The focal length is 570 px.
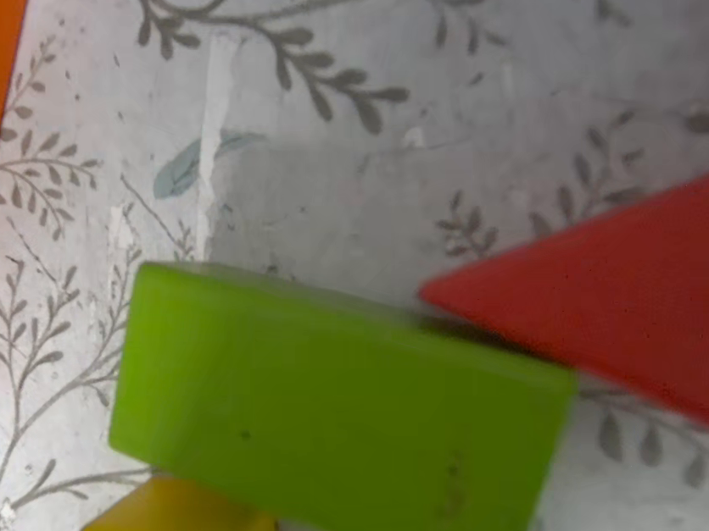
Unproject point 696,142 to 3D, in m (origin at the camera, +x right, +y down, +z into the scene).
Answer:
(0.047, -0.015, 0.102)

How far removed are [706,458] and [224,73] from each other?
0.326 feet

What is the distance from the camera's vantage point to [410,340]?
0.254ft

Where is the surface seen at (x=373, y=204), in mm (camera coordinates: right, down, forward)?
(2, -10, 108)

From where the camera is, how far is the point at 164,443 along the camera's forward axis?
8.2cm

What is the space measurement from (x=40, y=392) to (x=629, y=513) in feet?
0.382

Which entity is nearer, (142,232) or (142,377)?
(142,377)

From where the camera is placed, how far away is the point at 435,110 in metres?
0.106

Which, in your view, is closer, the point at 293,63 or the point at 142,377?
the point at 142,377

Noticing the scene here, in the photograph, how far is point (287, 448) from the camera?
7.9cm

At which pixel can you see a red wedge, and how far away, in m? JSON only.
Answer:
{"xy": [690, 312], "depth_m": 0.075}

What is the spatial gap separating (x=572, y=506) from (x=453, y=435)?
0.039 meters

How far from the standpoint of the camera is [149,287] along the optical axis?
0.269 ft

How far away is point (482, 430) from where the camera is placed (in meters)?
0.076

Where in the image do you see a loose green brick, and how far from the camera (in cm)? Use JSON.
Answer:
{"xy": [337, 425], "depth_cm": 7.8}

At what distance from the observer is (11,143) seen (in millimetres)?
118

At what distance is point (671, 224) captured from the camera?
0.076 meters

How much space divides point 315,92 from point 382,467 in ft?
0.208
